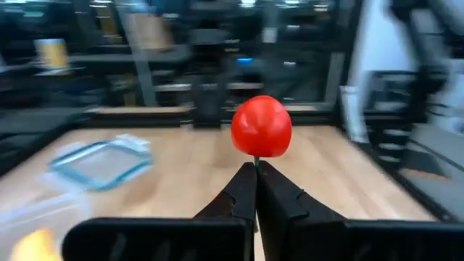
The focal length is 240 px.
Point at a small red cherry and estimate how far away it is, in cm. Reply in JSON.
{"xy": [262, 127], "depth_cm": 9.5}
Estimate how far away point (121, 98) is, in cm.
238.1
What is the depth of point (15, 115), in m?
3.05
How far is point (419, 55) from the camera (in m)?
0.67
